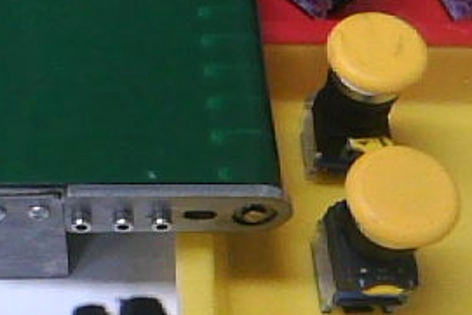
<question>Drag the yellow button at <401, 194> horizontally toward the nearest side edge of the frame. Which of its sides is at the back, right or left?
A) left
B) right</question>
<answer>A)</answer>
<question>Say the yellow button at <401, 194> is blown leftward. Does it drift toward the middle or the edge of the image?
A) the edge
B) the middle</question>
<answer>B)</answer>
